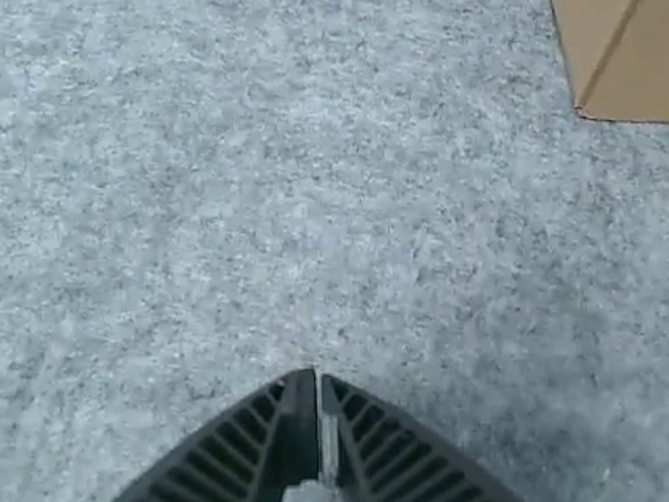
The z-distance from the camera to the surface at (x=578, y=26) is 235mm.
The estimated depth of the surface at (x=56, y=157) from the camera is 214mm.
The surface at (x=554, y=146) has a depth from the camera of 231mm.
In this image, the depth of the surface at (x=254, y=267) is roughly 201mm.
Of the two, the surface at (x=466, y=303) and the surface at (x=557, y=101), the one nearest the camera is the surface at (x=466, y=303).
The distance from the camera to the surface at (x=278, y=161) is 220mm.
